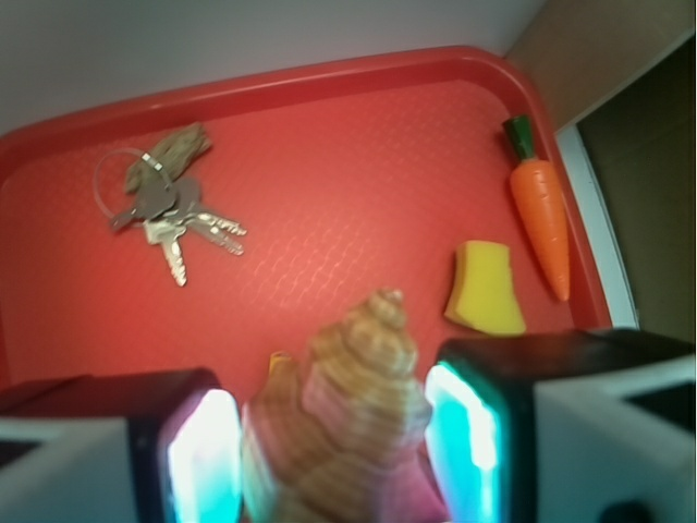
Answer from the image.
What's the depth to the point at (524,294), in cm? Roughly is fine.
24cm

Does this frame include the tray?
yes

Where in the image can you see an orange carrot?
(542,213)

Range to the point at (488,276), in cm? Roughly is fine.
21cm

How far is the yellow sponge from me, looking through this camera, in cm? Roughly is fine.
21cm

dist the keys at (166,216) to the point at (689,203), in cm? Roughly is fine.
33cm

